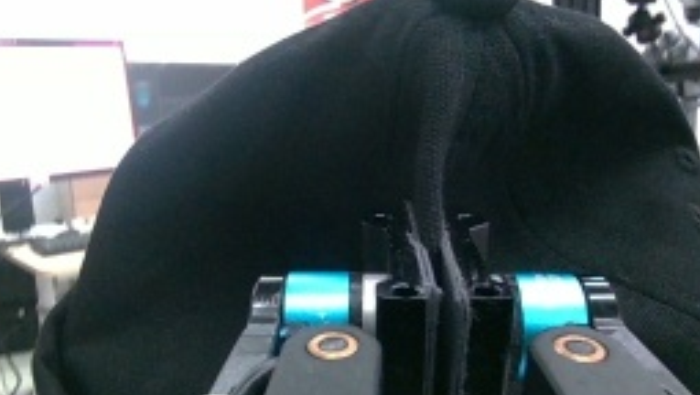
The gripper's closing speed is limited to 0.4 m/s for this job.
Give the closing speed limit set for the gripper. 0.4 m/s
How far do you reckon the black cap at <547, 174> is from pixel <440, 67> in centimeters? 3.9
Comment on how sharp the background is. Blurry and out of focus
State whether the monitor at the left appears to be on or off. On, with a bright white screen
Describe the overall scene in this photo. A black fabric cap with a seam and a button on top fills most of the view, right in front of a gripper with black fingers and bright blue cylindrical parts. Behind it is a blurry indoor workspace with a bright monitor on a desk at the left.
